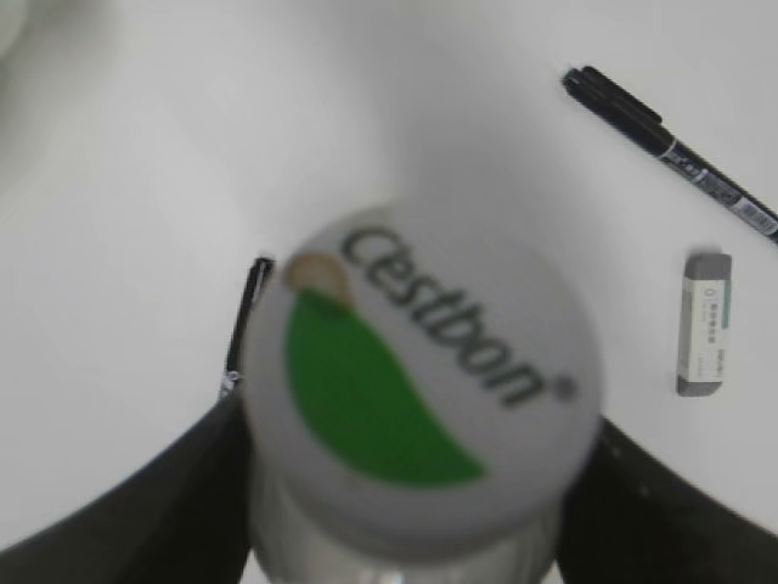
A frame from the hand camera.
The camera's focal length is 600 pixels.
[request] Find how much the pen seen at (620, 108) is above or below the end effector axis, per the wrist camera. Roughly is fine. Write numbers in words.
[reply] Five centimetres up.
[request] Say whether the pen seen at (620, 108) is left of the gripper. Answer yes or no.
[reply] No.
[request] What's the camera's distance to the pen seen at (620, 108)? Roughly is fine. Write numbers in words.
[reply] Twenty-four centimetres.
